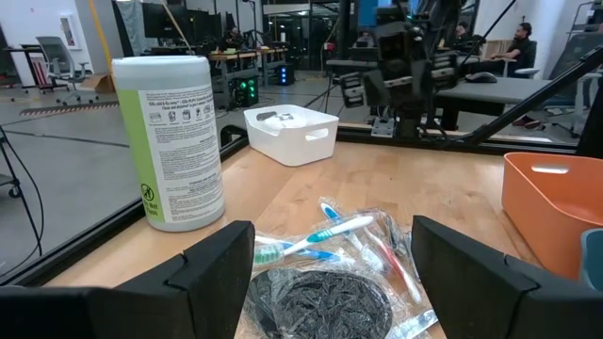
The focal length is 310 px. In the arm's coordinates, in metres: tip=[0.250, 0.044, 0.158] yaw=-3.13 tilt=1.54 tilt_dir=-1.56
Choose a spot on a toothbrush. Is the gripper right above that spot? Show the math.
Toothbrush: pixel (369, 257)
Where the gripper would land: below the image
Offset right in the image ≈ 0.059 m
Offset up in the image ≈ 0.180 m
Image right, in the arm's axes = (cos(yaw), sin(yaw)) = (cos(-3.13), sin(-3.13)) = (-1.000, -0.012)
Image up, in the arm's axes = (-sin(yaw), cos(yaw)) = (0.012, -1.000)
Move = offset right · image right + offset up · image up = 0.059 · (-1.000, -0.012) + 0.180 · (0.012, -1.000) = (-0.057, -0.181) m
New position = tip + move = (0.250, 0.044) + (-0.057, -0.181) = (0.193, -0.137) m
Length of the move = √((-0.057)² + (-0.181)²) = 0.190 m
Lined up (within 0.02 m)? 0.190 ≥ 0.02, so no
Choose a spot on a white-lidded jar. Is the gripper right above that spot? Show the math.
White-lidded jar: pixel (162, 83)
Where the gripper would land: below the image
Offset right in the image ≈ -0.163 m
Offset up in the image ≈ 0.241 m
Image right, in the arm's axes = (cos(yaw), sin(yaw)) = (cos(-3.13), sin(-3.13)) = (-1.000, -0.012)
Image up, in the arm's axes = (-sin(yaw), cos(yaw)) = (0.012, -1.000)
Move = offset right · image right + offset up · image up = -0.163 · (-1.000, -0.012) + 0.241 · (0.012, -1.000) = (0.166, -0.239) m
New position = tip + move = (0.250, 0.044) + (0.166, -0.239) = (0.416, -0.195) m
Length of the move = √(0.166² + (-0.239)²) = 0.291 m
Lined up (within 0.02 m)? 0.291 ≥ 0.02, so no
